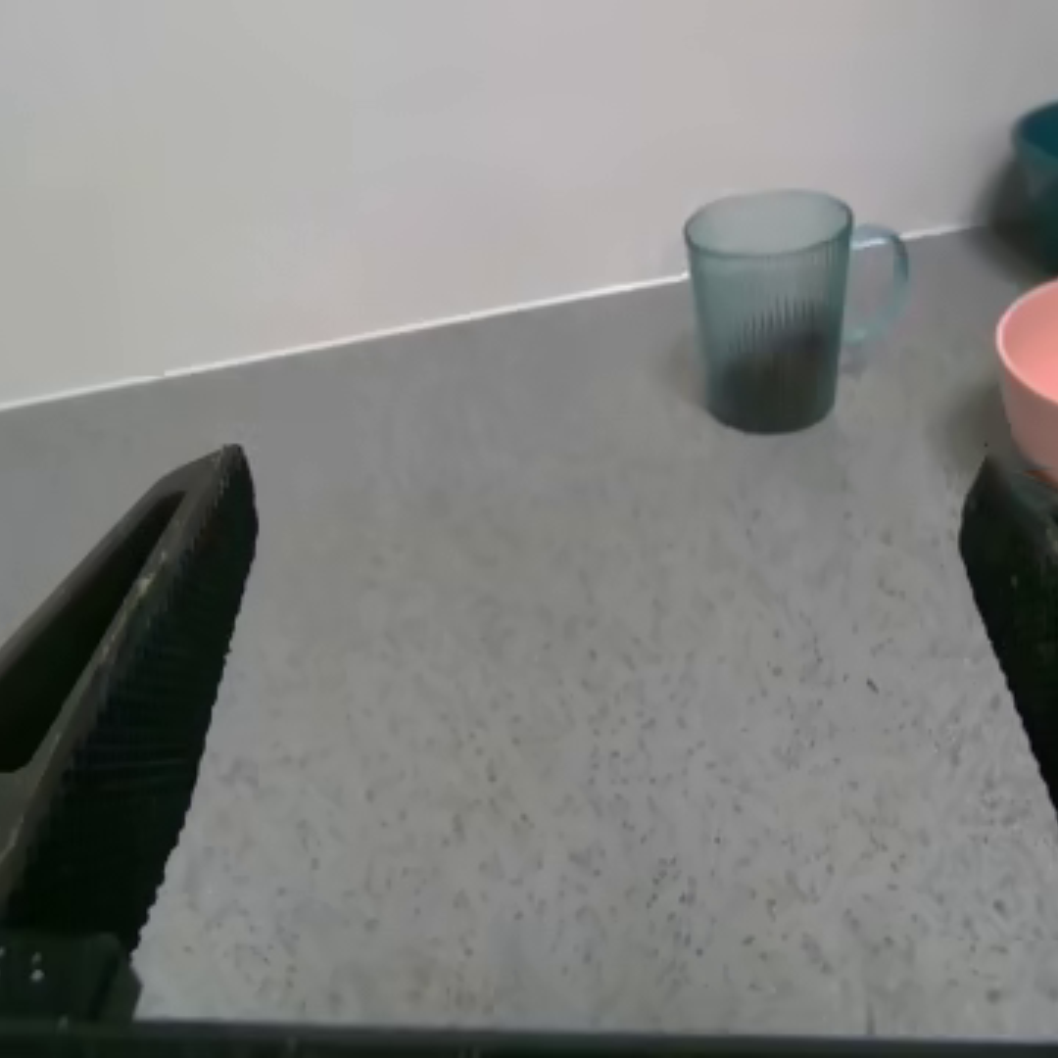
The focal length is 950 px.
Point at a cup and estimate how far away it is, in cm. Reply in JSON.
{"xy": [765, 365], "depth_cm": 49.7}
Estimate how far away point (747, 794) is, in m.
0.349
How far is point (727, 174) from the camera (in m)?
0.653
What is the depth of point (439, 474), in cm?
55.1
